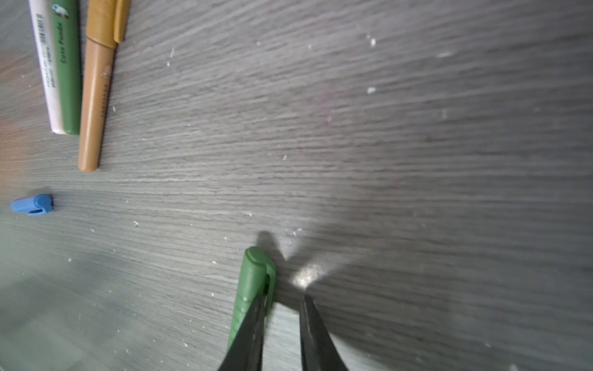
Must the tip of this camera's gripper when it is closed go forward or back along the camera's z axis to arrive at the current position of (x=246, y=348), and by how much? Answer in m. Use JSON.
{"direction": "back", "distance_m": 0.031}

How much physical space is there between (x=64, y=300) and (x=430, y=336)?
1.053 ft

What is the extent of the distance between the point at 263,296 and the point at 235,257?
0.026 meters

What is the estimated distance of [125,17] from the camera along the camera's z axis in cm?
11.5

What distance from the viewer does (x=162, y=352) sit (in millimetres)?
151

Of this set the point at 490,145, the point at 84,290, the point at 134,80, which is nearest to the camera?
the point at 490,145

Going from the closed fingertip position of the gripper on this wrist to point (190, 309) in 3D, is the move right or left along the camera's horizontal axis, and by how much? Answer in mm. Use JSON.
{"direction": "left", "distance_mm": 57}

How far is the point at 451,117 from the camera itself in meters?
0.065

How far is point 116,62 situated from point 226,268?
13.3 centimetres

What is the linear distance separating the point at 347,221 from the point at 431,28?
64 mm

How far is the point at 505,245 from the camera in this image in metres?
0.064

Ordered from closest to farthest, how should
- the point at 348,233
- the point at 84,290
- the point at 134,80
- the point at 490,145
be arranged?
the point at 490,145 < the point at 348,233 < the point at 134,80 < the point at 84,290

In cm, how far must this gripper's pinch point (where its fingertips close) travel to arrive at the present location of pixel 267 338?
2.8

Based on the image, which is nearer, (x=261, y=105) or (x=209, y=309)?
(x=261, y=105)

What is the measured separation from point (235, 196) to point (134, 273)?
11.3 cm

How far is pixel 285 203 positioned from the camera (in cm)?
9.3

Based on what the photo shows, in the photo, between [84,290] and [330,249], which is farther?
[84,290]

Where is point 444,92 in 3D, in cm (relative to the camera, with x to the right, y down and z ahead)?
(5.0, -2.8, 6.5)

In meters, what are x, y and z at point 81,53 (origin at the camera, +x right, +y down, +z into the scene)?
(-0.135, -0.084, 0.139)

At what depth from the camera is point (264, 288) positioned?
0.097 meters

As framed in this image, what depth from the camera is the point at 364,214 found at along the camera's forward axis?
79 mm

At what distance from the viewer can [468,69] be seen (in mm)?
62

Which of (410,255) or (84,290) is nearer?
(410,255)

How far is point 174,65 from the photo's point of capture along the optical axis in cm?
10.8

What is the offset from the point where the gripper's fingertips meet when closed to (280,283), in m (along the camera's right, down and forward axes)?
(0.000, -0.007, 0.006)

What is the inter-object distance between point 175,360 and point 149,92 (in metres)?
0.167

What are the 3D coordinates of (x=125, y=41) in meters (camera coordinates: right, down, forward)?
(-0.091, -0.079, 0.120)
